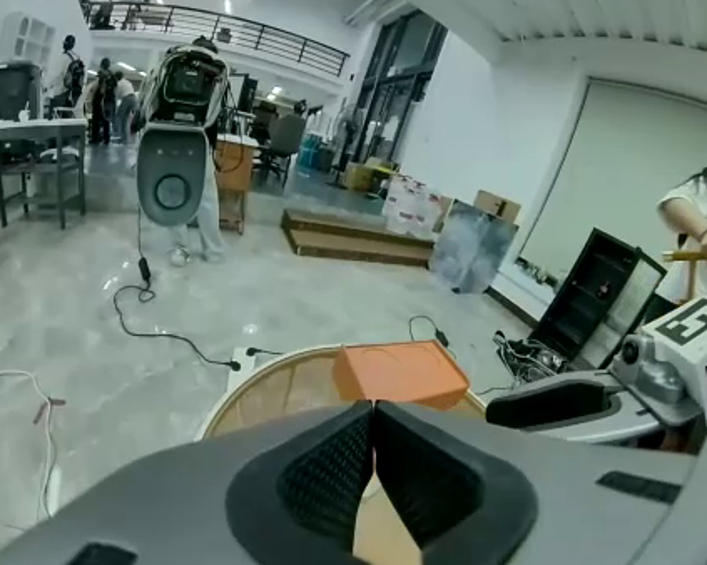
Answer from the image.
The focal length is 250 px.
Along the depth axis, the spot at x=365, y=71 lies beyond the spot at x=196, y=363 by 4.47 metres.
The distance from the spot at x=542, y=249 to the spot at x=224, y=157 is 2.97 metres.
The z-distance from the camera to the spot at x=224, y=157 is 1.69 metres.
Measured from the camera, the spot at x=492, y=236 is 2.09 metres away.
Judging by eye, the spot at x=542, y=249 is 2.14 metres from the camera.
